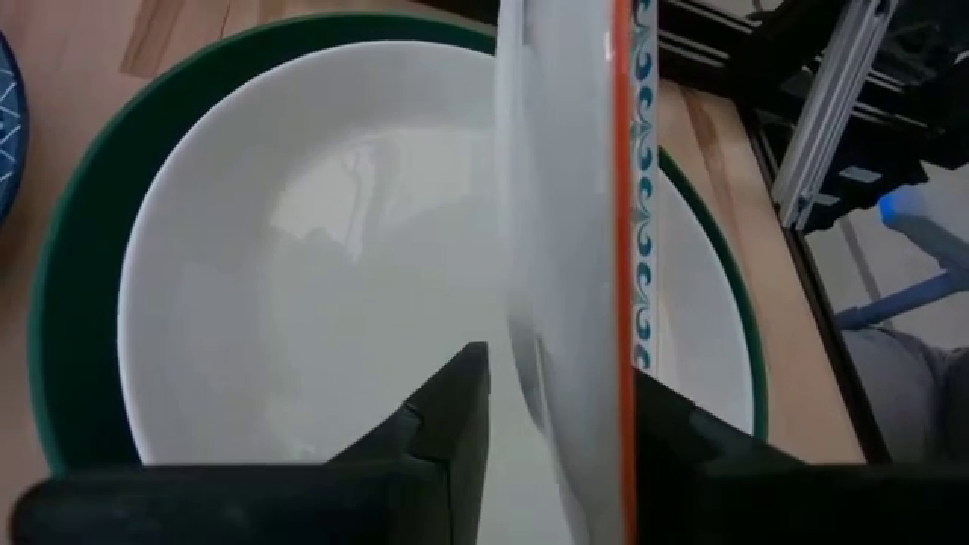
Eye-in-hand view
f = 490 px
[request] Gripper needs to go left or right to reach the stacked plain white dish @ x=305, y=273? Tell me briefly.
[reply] For the stacked plain white dish @ x=305, y=273, it's left.
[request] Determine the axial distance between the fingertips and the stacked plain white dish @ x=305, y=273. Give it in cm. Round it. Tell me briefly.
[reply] 6 cm in the pointing direction.
